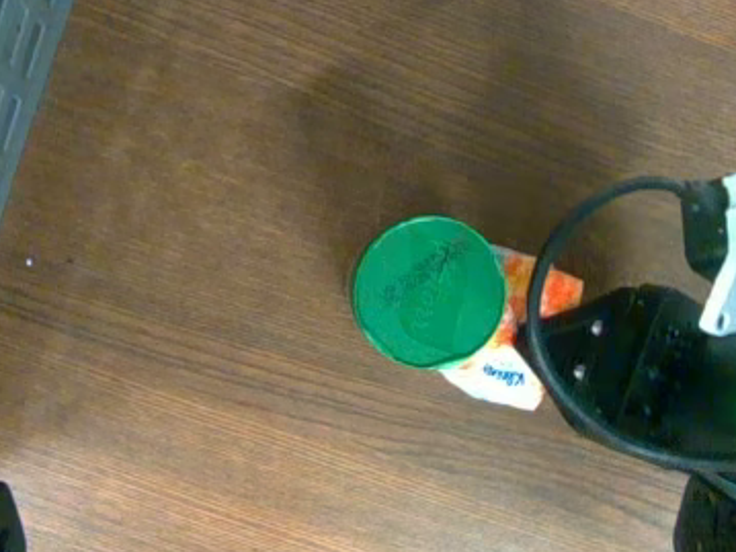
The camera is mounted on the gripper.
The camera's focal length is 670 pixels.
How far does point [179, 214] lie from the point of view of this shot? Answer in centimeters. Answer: ~36.0 cm
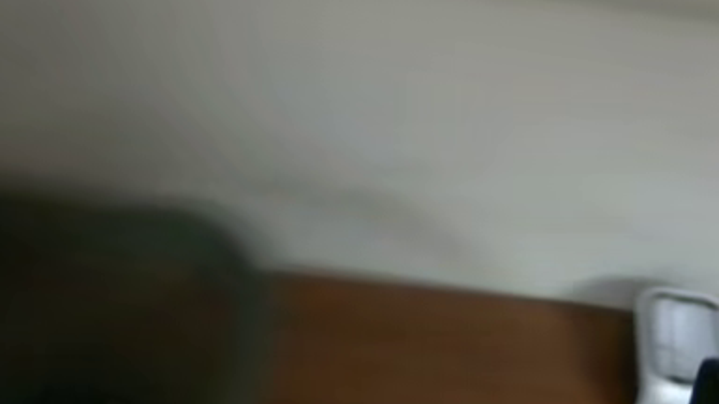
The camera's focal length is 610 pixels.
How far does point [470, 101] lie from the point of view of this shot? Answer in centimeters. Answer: ~49.4 cm
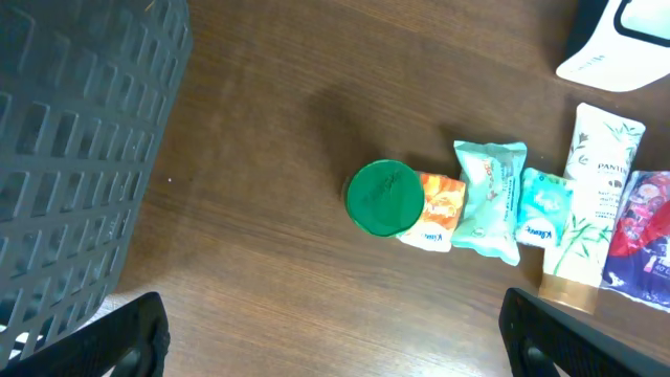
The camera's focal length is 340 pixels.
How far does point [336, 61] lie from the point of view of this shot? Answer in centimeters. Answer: ~36.7 cm
